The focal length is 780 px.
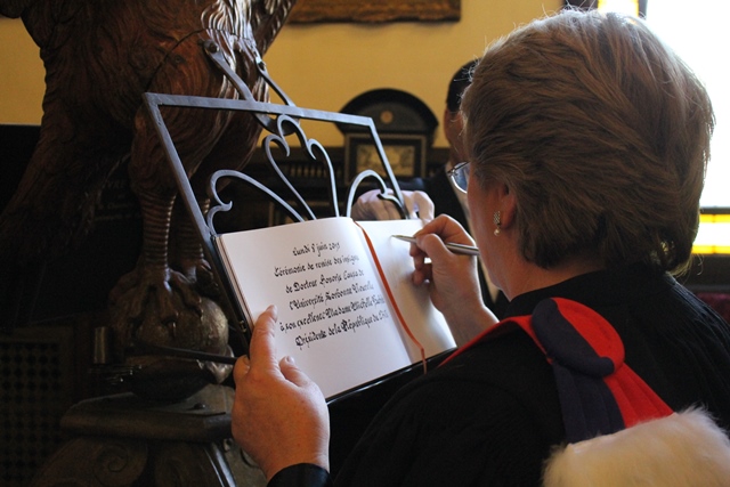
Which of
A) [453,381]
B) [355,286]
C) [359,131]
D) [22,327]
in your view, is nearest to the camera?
[453,381]

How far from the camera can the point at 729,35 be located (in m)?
3.29

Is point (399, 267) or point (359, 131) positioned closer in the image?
point (399, 267)

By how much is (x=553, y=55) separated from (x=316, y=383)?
492 mm

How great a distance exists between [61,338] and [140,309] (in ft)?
1.60

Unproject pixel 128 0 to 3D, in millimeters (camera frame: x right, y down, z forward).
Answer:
(-368, -378, 1209)

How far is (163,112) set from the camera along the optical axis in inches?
45.6

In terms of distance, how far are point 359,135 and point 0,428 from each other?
6.24 ft

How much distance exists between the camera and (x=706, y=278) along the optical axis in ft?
10.6

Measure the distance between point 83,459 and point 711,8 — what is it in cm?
312

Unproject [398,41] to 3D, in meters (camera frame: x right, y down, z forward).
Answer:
(0.14, -0.87, 3.34)

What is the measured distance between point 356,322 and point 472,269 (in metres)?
0.31

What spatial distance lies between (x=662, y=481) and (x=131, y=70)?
95cm

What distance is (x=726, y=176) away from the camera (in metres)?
3.35

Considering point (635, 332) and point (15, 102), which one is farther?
point (15, 102)

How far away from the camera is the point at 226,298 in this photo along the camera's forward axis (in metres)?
0.97

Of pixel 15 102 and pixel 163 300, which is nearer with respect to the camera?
pixel 163 300

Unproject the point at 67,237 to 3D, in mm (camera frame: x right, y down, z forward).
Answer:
(-563, -11, 1473)

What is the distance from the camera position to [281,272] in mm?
1034

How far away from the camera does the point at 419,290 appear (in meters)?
1.32

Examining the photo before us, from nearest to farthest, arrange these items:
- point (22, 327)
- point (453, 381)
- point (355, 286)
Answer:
point (453, 381), point (355, 286), point (22, 327)

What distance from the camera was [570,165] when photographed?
83 centimetres

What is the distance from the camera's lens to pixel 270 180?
3.24 meters
